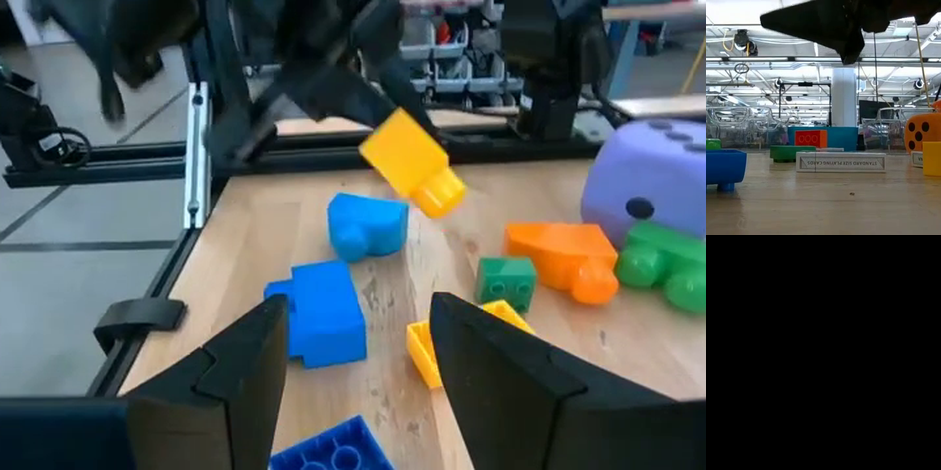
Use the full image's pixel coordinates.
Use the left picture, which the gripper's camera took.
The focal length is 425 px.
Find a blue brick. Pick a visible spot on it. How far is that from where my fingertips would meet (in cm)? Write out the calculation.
Where the fingertips would meet: at (359, 308), depth ≈ 10.9 cm
Blue brick: at (367, 225), depth ≈ 32.7 cm
Ahead = object depth - fingertip depth = 32.7 - 10.9 = 21.8 cm
Right of the fingertips ≈ 2.7 cm
Down from the fingertips ≈ -2.7 cm
Distance = √(ahead² + right² + down²) = √(21.8² + 2.7² + (-2.7)²) = 22.1 cm
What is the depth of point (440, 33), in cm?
186.4
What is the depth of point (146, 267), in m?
1.763
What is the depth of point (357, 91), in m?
0.226
